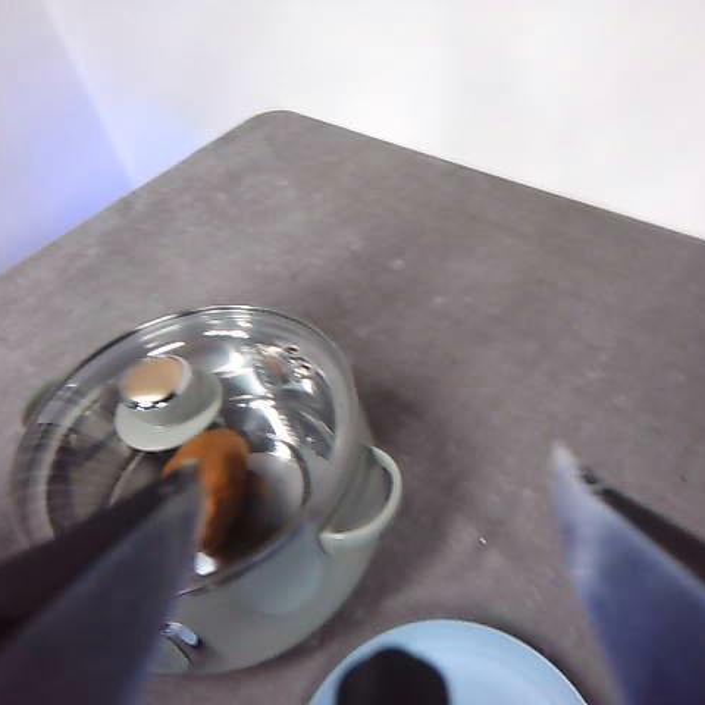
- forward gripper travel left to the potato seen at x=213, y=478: 295mm
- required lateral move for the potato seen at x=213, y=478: left
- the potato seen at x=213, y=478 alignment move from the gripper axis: left 120mm, down 185mm
